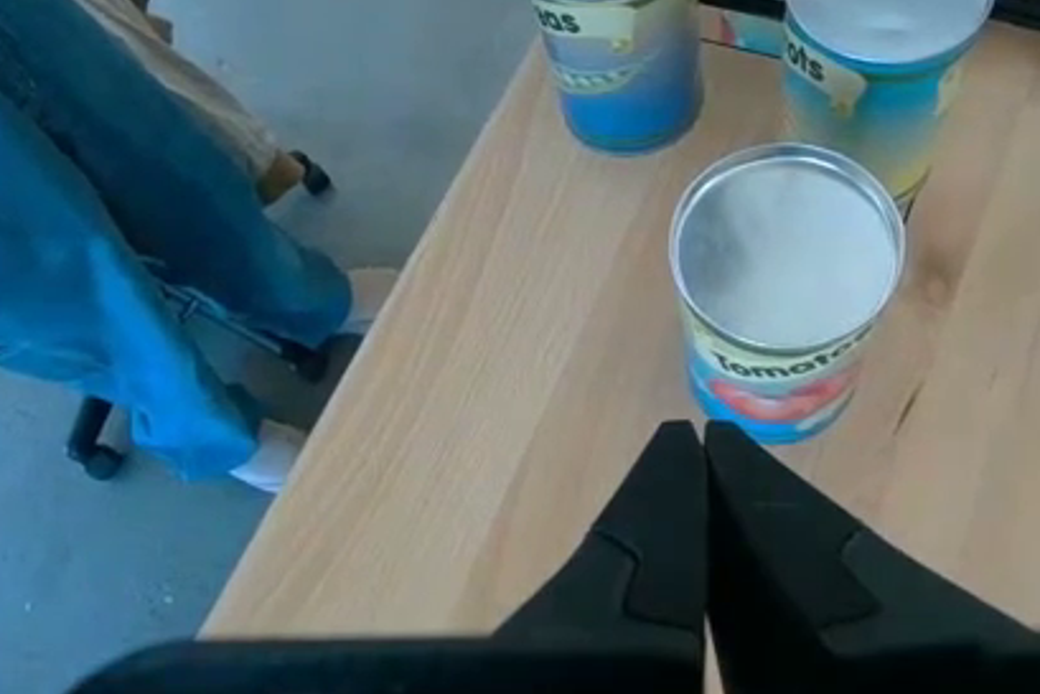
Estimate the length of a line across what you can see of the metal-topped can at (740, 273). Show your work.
Real size: about 6.2 cm
Edges: (670, 245), (872, 327)
Size in pixels = sqrt((872 - 670)^2 + (327 - 245)^2) = 218 px
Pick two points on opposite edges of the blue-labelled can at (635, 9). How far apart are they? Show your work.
Real size: about 6.0 cm
Edges: (538, 14), (695, 7)
Size in pixels = sqrt((695 - 538)^2 + (14 - 7)^2) = 157 px
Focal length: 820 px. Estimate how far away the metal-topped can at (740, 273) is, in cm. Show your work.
Distance from the camera = focal length * real size / size in pixels = 820 * 6.2 / 218 = 23.3 cm
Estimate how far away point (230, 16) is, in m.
1.763
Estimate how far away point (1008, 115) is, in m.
0.522
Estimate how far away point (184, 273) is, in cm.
107.2
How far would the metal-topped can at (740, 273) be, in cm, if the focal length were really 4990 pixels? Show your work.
Distance from the camera = focal length * real size / size in pixels = 4990 * 6.2 / 218 = 141.9 cm
